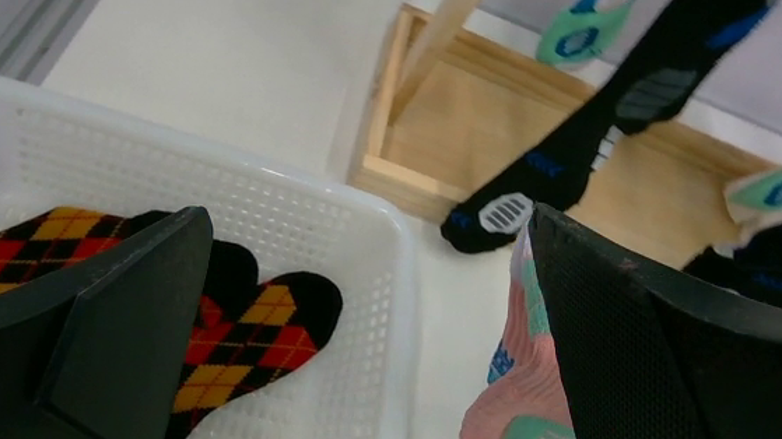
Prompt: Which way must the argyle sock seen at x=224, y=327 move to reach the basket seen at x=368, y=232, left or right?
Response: right

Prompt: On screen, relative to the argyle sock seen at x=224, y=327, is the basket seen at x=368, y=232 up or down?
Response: up

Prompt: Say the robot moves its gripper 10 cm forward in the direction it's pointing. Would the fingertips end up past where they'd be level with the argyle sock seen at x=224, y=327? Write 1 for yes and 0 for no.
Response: 1

